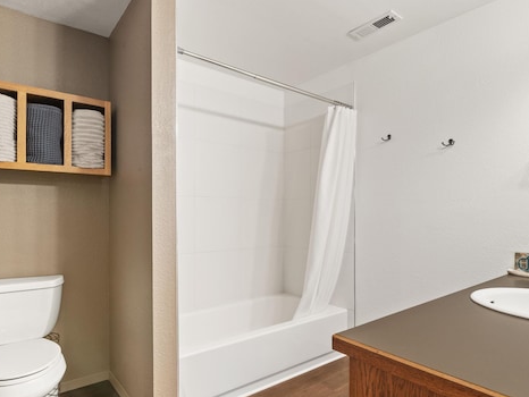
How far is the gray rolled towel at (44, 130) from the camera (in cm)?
180.3
